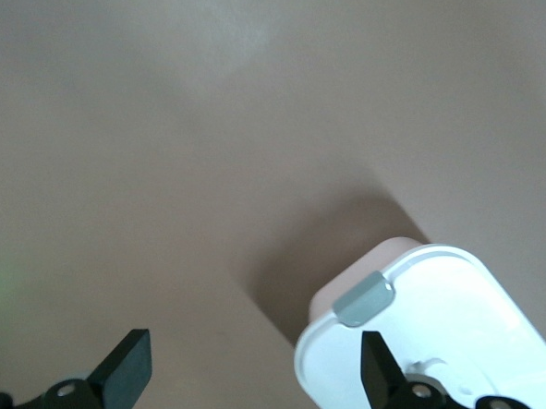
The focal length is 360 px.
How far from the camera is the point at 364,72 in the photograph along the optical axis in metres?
0.478

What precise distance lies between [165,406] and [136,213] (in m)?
0.321

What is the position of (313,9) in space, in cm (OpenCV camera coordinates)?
(5.3, -25.2, 46.6)

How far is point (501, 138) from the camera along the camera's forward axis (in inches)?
19.24

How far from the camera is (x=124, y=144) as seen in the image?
0.501 metres

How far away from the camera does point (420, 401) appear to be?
0.318 ft

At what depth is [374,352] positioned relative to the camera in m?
0.127

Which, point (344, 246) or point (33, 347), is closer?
point (344, 246)

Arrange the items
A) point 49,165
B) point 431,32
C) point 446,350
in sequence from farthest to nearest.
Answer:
point 49,165, point 431,32, point 446,350

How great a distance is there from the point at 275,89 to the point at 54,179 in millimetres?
337

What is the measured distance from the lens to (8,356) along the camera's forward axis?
56.1cm

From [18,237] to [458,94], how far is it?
0.657m

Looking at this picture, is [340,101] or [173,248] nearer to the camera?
[340,101]

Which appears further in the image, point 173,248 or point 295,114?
point 173,248

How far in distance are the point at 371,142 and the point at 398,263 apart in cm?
19.5

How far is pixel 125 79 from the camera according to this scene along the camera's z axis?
1.596ft

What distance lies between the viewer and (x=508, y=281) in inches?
20.67

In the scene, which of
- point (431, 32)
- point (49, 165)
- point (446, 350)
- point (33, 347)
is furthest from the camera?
point (33, 347)

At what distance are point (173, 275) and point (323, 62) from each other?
370 millimetres

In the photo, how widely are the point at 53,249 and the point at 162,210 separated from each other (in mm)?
177

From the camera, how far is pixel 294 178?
0.505 meters

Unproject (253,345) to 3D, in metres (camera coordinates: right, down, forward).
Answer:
(-0.030, 0.220, 0.551)

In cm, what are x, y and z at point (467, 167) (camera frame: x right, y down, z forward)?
(27.2, -5.2, 49.7)
